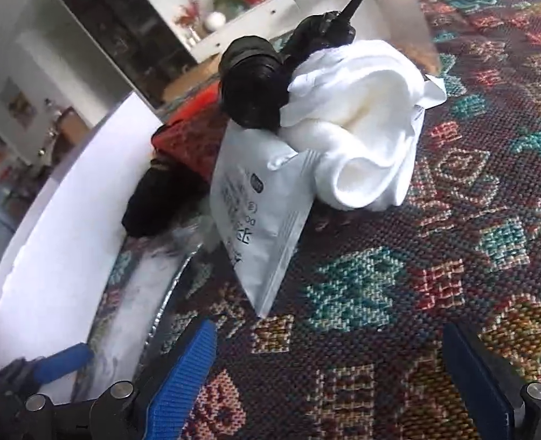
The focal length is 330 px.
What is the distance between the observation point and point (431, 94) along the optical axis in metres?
0.131

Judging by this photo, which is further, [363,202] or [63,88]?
[63,88]

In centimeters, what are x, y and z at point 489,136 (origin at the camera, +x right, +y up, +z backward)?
(11.9, 4.8, -15.1)

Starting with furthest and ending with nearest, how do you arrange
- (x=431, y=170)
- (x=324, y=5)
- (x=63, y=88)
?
(x=63, y=88), (x=324, y=5), (x=431, y=170)

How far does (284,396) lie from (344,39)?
17.6cm

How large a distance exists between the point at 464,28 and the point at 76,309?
17.99 inches

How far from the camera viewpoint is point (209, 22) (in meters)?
2.658

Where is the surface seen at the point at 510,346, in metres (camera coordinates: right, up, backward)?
(0.083, -0.045, -0.089)

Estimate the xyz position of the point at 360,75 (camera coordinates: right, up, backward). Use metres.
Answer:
(0.037, 0.064, -0.132)

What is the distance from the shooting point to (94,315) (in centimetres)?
29.4

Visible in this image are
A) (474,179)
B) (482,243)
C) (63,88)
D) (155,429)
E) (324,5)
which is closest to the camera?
(155,429)

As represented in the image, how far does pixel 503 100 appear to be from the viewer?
6.29 inches

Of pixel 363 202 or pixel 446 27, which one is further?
pixel 446 27

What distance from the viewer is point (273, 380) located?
0.466ft

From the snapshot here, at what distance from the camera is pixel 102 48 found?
9.536ft

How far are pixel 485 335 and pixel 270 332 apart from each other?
0.102 meters

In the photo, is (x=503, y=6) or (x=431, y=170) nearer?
(x=431, y=170)

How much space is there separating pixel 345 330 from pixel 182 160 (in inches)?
7.58

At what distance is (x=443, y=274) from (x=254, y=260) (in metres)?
0.090

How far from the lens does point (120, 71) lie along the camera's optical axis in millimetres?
3092

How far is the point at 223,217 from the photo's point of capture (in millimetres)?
198

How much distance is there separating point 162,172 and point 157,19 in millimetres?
3183

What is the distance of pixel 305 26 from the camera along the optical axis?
0.174 m
